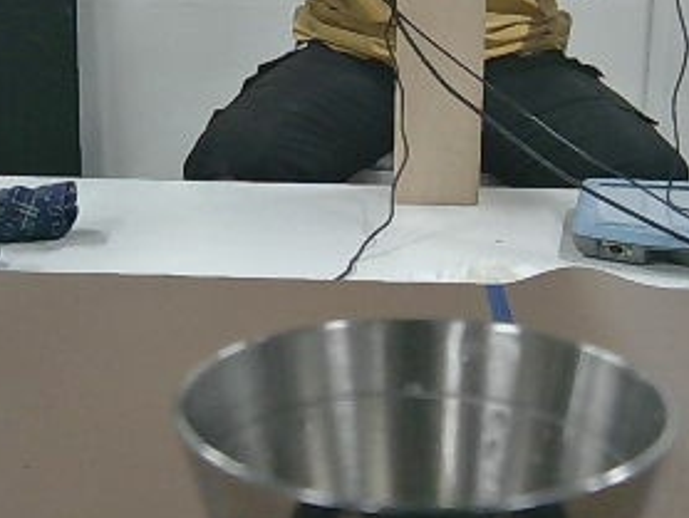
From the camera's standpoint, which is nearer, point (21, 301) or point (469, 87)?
point (21, 301)

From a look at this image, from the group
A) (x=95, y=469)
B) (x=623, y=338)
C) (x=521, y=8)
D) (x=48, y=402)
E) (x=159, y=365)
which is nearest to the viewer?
(x=95, y=469)

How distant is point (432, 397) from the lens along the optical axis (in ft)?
0.41

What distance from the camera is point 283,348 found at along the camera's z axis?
124 millimetres

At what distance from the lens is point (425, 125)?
124.3cm

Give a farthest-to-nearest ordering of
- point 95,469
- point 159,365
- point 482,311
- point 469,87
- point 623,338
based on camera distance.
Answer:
point 469,87 → point 482,311 → point 623,338 → point 159,365 → point 95,469

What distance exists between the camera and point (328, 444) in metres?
0.12

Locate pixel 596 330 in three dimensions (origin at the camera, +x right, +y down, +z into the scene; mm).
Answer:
(129, 37, 601)

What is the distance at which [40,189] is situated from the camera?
1.10 m

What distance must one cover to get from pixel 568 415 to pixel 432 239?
3.353 feet

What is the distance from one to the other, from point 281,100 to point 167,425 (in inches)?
41.48

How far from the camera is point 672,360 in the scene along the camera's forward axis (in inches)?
22.09

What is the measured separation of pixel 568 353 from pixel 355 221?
3.535 ft

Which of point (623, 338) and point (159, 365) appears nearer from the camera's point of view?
point (159, 365)

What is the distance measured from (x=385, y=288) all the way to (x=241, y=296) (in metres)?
0.08

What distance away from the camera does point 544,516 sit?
0.10 metres

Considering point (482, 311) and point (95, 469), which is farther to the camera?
point (482, 311)

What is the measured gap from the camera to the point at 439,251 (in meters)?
1.09

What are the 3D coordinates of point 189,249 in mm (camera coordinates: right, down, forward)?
(-147, -10, 1088)

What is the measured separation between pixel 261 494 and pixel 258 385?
2.2 centimetres

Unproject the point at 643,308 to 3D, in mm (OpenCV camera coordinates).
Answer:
(162, 26, 632)

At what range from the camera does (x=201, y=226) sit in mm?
1167
